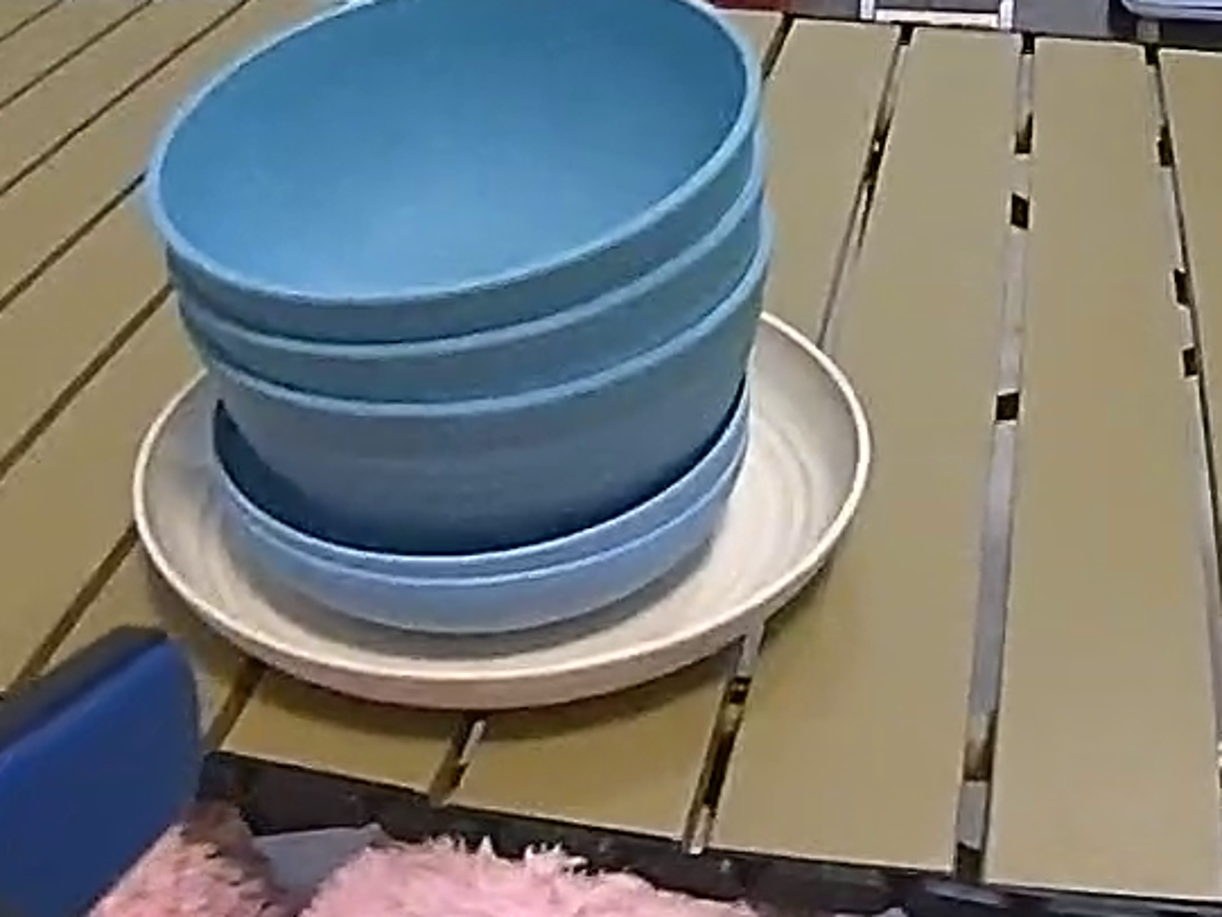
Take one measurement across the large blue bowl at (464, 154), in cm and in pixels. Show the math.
Physical size ≈ 14.8 cm
Opposite edges: (144, 207), (757, 105)
Apparent size = √((757 - 144)² + (207 - 105)²) = 621 px
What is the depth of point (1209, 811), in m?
0.356
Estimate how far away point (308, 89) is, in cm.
43.1
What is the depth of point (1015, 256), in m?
0.601
